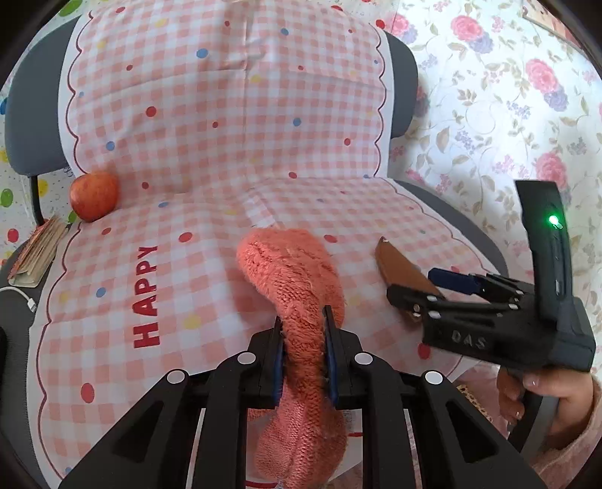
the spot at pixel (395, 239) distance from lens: 27.9 cm.
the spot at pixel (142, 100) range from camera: 19.0 cm.
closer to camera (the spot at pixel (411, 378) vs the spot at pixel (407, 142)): The spot at pixel (411, 378).
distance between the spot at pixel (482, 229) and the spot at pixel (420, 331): 56.1 cm.
